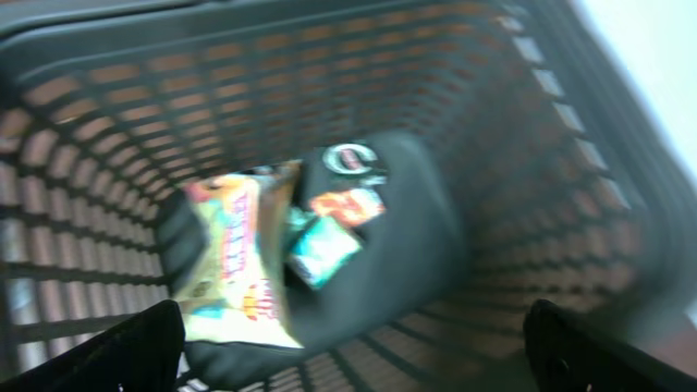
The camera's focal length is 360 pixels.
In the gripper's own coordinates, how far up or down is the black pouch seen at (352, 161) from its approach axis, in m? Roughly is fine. Go 0.09 meters down.
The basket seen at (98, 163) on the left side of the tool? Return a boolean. true
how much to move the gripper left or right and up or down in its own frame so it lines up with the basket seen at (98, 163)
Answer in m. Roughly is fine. Move the gripper 0.21 meters left and 0.03 meters down.
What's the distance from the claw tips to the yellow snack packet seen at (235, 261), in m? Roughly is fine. 0.33 meters.
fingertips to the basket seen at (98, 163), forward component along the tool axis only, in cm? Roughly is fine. Something like 21 centimeters.
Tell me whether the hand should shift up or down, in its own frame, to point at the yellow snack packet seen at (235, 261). The gripper should go down.
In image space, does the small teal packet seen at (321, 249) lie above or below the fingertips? In the picture, the small teal packet seen at (321, 249) is above the fingertips.
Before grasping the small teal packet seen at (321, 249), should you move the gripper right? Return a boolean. false
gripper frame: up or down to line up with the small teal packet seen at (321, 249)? It's down.
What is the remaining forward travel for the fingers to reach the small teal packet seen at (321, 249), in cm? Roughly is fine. Around 28 centimeters to go.
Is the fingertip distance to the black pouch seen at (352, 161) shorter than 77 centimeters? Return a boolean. true
